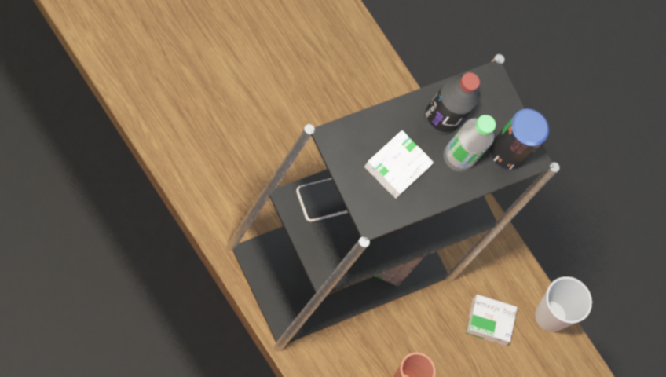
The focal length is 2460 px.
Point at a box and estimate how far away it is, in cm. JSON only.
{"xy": [398, 164], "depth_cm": 413.2}
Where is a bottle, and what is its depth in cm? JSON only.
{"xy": [452, 104], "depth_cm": 409.5}
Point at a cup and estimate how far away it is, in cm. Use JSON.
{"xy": [563, 305], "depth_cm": 482.1}
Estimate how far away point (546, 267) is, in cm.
557.5
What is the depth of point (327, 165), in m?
4.129
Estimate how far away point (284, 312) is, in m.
4.673
